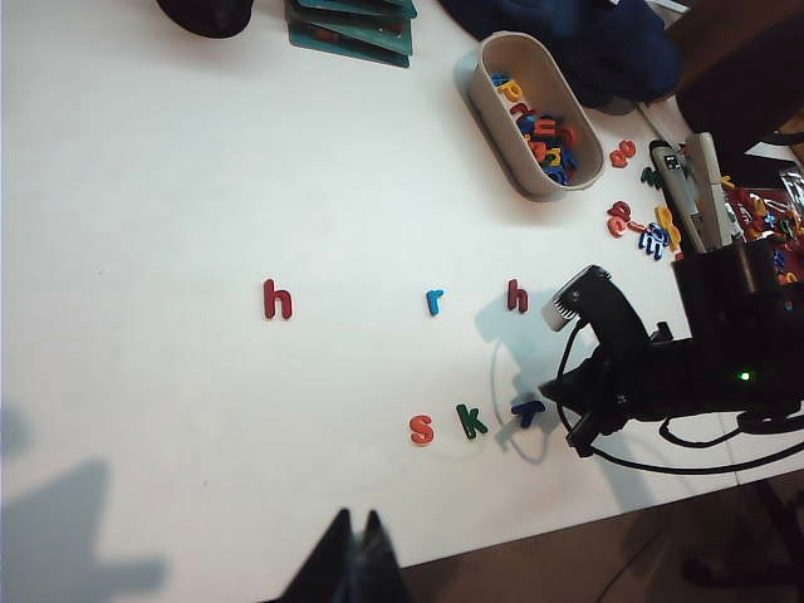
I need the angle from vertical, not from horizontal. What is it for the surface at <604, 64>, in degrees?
9
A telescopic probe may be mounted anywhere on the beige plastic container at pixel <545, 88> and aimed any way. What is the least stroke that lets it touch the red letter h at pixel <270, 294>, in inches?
11.3
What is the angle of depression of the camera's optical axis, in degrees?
58
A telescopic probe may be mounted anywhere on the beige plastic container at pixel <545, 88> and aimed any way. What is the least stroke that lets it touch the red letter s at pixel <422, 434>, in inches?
10.8
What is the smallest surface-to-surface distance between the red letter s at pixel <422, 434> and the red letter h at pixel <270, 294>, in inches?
5.3
